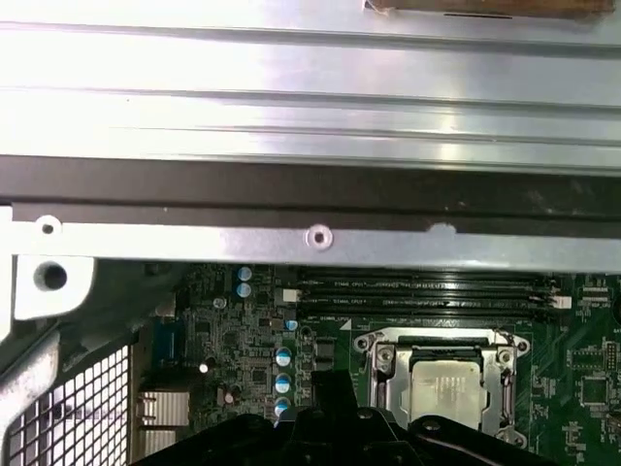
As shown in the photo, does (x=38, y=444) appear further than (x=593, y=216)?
Yes

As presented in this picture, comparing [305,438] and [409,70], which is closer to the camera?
[305,438]

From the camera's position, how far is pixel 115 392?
16.8cm

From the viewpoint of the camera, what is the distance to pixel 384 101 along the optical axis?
0.248m

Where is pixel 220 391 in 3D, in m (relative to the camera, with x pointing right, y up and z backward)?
(-0.049, -0.087, -0.216)

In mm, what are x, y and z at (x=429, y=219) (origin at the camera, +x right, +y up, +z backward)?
(22, 3, -72)

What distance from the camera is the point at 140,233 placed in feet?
0.232

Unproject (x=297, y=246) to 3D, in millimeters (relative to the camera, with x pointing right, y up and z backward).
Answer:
(-2, -2, -71)

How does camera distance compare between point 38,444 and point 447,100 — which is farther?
point 447,100

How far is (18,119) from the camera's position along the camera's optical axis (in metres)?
0.238

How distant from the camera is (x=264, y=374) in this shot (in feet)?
0.717

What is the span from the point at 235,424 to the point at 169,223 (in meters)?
0.065

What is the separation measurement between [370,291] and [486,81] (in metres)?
0.158

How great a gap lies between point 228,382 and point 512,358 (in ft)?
0.536

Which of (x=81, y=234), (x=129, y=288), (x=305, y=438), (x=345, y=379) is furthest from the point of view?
(x=345, y=379)

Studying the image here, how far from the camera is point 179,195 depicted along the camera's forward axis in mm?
70

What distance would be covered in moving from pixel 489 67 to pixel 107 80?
0.801 ft

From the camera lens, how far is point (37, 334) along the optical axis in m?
0.082

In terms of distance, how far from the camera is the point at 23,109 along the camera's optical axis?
0.238 metres

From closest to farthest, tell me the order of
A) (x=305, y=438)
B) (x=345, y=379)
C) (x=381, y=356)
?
(x=305, y=438), (x=345, y=379), (x=381, y=356)

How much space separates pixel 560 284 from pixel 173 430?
8.52 inches

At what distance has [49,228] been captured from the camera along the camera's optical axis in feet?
0.233

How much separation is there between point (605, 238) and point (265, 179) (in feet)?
0.214
